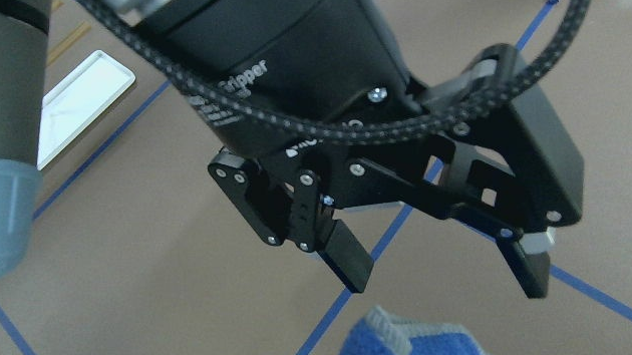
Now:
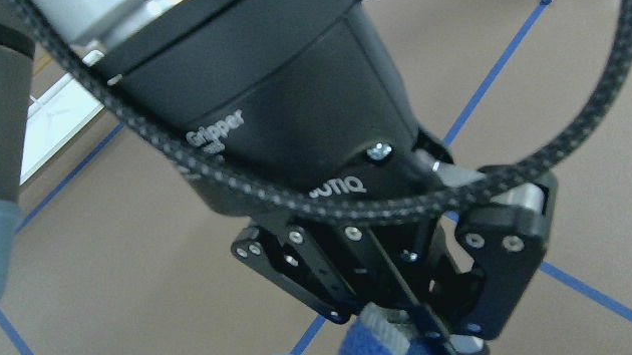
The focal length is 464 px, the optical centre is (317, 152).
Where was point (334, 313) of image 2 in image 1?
moved
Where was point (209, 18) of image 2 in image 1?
moved
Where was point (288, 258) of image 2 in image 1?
moved
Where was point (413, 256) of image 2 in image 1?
moved
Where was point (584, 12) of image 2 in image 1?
[591, 12]
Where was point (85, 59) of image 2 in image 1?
moved
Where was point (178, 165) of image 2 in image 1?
moved
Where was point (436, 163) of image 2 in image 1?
moved
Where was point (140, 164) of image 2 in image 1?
[144, 165]
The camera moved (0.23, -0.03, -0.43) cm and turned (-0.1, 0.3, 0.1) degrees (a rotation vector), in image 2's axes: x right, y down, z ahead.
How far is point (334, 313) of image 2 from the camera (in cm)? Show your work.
Match in image 1: it moved, so can't triangulate
Depth ≈ 17.6 cm
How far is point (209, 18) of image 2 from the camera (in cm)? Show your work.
Match in image 1: it moved, so can't triangulate
Depth ≈ 10.5 cm
